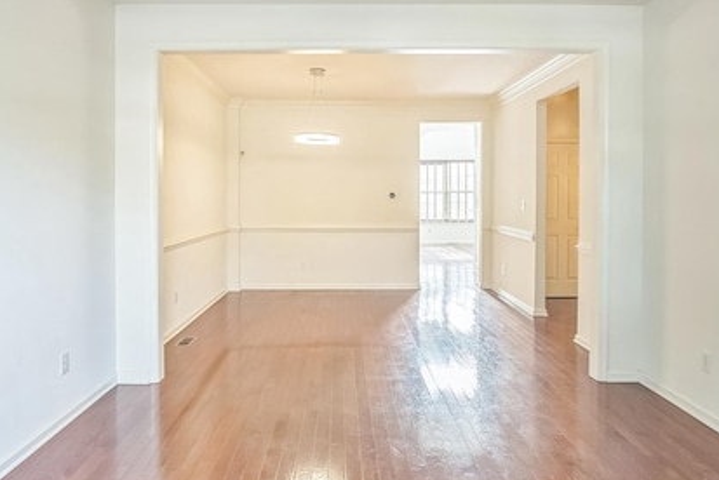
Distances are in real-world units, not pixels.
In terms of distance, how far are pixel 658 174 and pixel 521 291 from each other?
276 cm

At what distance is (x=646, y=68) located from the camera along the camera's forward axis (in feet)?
11.1

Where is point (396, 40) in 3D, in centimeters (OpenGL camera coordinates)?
(25, 137, -328)

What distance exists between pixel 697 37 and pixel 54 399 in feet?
13.9

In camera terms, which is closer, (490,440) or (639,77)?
(490,440)

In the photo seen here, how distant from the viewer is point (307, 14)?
3.25m

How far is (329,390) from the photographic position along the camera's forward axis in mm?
3395

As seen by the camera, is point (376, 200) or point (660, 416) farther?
point (376, 200)

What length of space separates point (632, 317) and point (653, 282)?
292mm

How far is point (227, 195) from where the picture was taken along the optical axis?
21.9 feet

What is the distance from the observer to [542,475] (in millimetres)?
2417

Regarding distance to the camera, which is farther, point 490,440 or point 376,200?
point 376,200

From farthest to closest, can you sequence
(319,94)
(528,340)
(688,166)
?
(319,94), (528,340), (688,166)

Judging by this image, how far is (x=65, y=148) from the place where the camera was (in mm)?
2703

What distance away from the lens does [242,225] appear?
6.79m

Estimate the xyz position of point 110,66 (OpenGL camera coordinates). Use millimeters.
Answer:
(-1700, 1186, -3217)

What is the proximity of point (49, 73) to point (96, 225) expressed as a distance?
3.21 feet

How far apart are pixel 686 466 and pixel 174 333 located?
398 centimetres

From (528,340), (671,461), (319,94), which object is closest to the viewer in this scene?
(671,461)

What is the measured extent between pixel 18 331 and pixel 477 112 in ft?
19.3

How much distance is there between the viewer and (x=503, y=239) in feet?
21.3

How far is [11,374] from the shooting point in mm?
2344

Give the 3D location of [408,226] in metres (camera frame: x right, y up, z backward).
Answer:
(0.67, 0.21, -6.93)
